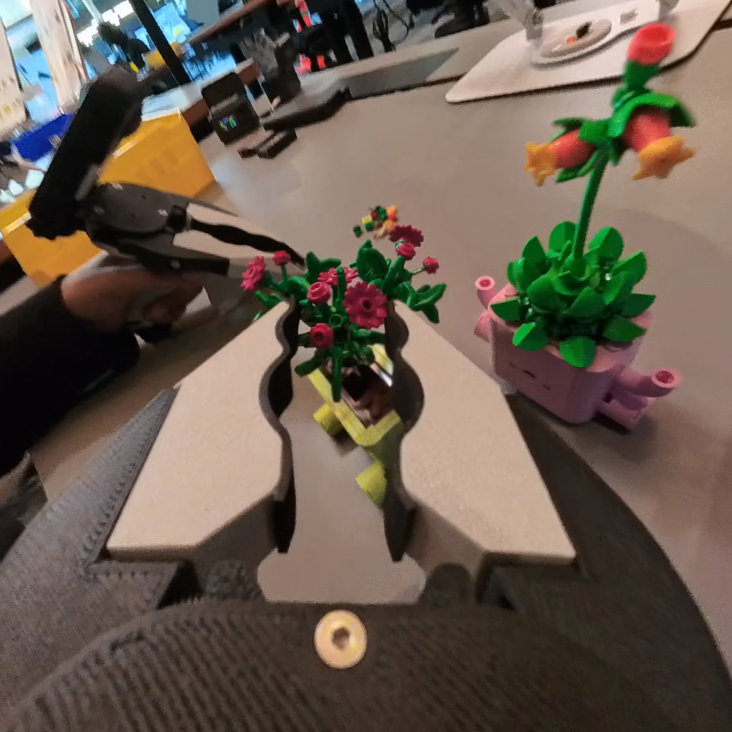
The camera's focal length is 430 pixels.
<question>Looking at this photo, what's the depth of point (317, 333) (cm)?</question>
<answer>approx. 13.5 cm</answer>
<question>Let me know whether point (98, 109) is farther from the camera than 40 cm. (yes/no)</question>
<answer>no</answer>
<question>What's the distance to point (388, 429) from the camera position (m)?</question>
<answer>approx. 0.168 m</answer>
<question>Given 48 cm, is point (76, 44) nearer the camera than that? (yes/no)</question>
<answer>no</answer>
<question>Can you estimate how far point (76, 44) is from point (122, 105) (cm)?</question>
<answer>approx. 127.3 cm</answer>
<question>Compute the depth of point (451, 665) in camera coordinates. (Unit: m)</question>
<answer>approx. 0.051 m</answer>
